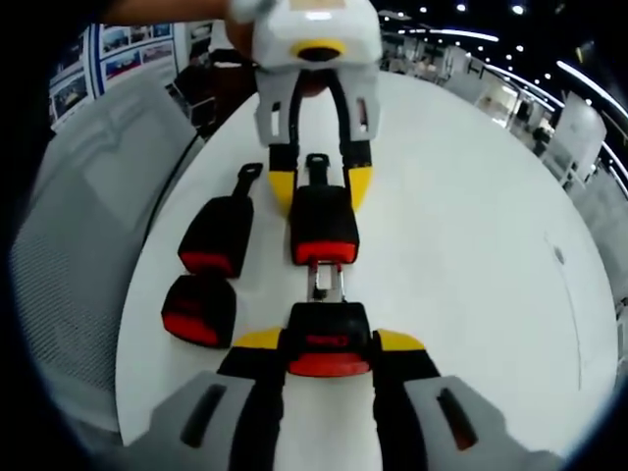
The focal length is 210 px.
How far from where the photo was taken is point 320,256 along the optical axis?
150 mm

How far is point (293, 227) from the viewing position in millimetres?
153

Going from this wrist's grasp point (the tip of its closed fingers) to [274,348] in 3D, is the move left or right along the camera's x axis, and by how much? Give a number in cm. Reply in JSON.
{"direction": "left", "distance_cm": 2.5}

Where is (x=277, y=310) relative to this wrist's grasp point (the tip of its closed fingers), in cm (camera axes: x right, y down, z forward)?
(-3.5, -1.1, 1.5)

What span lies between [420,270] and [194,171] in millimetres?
302

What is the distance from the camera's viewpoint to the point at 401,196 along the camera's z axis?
21.7 cm

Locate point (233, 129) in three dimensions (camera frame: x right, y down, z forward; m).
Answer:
(-0.165, -0.209, 0.323)

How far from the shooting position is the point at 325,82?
0.132m

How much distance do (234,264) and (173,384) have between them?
11.1 centimetres

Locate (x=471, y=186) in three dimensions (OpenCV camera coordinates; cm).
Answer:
(22.8, -8.1, 24.6)

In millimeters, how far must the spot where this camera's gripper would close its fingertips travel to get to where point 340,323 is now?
21

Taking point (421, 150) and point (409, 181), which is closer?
point (409, 181)

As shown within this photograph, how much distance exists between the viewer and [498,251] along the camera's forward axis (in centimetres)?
17.7

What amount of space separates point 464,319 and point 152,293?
0.901ft

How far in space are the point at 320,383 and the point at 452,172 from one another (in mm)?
324

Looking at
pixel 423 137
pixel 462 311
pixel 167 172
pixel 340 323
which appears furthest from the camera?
pixel 423 137

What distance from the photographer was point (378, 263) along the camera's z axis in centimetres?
16.6

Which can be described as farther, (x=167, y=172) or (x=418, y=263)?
(x=167, y=172)

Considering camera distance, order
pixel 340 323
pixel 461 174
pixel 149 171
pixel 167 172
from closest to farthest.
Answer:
pixel 340 323, pixel 149 171, pixel 167 172, pixel 461 174

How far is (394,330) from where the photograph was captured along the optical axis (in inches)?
5.25

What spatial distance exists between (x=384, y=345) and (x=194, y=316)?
0.108 meters

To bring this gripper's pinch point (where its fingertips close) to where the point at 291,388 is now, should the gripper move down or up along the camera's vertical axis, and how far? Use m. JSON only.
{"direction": "down", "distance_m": 0.034}

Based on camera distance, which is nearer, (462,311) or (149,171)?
(462,311)

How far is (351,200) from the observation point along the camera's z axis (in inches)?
6.75

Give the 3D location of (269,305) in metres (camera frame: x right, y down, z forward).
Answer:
(-0.038, 0.048, 0.142)

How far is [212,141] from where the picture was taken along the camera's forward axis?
0.296 meters

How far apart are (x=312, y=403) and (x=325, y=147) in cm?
29.2
